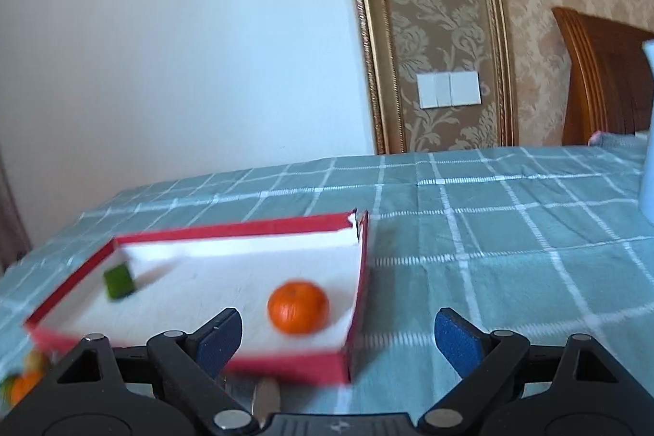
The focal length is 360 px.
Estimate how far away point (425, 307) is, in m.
0.260
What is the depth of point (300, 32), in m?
0.817
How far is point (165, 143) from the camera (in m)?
0.885
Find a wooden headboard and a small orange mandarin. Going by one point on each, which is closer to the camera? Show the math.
Wooden headboard: at (610, 79), depth ~ 79.3 cm
Small orange mandarin: at (298, 307), depth ~ 23.7 cm
Depths: 23.7 < 79.3
Answer: small orange mandarin
